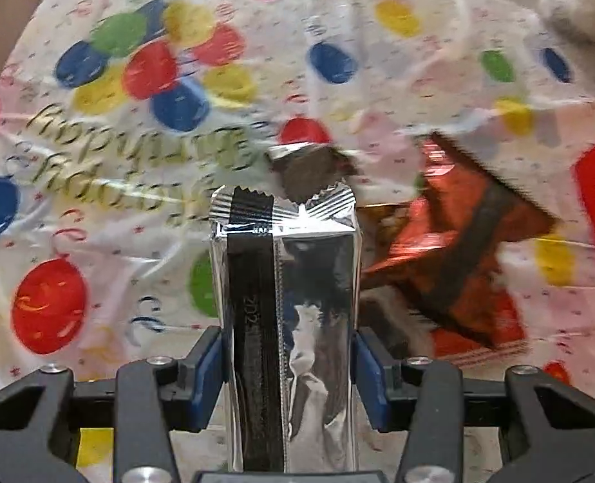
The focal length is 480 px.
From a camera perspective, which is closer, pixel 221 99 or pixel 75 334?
pixel 75 334

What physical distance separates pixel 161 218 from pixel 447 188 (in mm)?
160

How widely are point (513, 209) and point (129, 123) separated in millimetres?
238

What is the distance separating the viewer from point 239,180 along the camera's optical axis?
29.6 centimetres

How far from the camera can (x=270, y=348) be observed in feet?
0.470

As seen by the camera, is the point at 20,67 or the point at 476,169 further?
the point at 20,67

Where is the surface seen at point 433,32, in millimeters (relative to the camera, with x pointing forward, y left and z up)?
(417, -131, 198)

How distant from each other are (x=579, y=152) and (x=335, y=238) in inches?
14.52

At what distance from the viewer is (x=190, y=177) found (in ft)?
0.948

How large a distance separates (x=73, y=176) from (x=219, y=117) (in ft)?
0.342

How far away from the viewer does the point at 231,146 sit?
305 millimetres

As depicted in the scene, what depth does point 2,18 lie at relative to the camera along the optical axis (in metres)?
1.343

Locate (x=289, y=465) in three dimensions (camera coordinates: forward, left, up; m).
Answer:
(0.148, 0.002, -0.075)

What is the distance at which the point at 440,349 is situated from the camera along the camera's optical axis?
26.0cm

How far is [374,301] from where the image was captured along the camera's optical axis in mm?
254

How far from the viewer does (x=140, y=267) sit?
257mm

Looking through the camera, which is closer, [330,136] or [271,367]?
[271,367]

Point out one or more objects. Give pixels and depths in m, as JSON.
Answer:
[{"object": "balloon-print birthday tablecloth", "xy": [178, 7], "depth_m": 0.356}]
